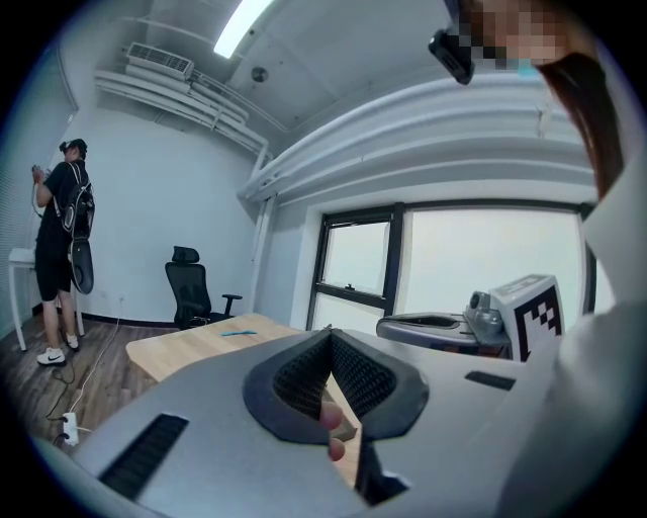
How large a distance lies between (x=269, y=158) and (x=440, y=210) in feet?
7.54

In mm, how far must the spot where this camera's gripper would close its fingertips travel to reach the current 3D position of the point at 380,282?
1328

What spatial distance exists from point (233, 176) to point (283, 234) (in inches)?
47.66

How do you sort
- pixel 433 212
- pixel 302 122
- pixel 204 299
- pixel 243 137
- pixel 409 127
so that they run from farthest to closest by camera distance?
pixel 302 122 → pixel 243 137 → pixel 204 299 → pixel 433 212 → pixel 409 127

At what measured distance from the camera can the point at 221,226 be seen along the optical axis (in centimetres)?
185.8

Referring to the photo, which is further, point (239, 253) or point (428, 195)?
point (239, 253)

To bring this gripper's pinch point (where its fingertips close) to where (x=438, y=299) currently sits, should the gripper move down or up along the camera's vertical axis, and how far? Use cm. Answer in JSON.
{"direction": "down", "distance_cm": 28.6}

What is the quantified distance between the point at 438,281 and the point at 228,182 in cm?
273.9

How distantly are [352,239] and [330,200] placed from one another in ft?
1.51

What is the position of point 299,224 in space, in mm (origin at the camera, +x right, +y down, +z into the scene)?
(-295, -379, 1712)

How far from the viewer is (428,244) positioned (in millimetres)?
1127

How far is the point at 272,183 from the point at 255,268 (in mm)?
1061

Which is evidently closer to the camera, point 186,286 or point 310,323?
point 186,286

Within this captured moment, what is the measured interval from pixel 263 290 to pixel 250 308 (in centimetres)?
30.5

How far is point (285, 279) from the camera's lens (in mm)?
1715

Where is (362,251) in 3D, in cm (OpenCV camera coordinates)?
(37.0, -5.7, 149.9)

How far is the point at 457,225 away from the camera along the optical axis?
3.231ft

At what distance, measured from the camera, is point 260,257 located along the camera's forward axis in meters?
1.88

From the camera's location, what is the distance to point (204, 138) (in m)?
1.47

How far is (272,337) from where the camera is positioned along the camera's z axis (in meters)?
0.69

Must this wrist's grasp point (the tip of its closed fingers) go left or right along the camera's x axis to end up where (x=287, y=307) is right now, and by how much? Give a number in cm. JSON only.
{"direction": "left", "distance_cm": 42.8}

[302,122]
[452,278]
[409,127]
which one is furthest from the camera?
[302,122]

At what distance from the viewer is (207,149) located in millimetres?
1545

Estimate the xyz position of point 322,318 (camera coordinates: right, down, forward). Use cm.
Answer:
(-2.8, 69.7, 166.6)

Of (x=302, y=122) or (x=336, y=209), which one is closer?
(x=336, y=209)

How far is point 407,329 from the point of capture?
0.445 feet

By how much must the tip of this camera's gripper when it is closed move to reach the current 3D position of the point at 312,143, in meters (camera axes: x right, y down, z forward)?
(-0.097, -0.863, 0.824)
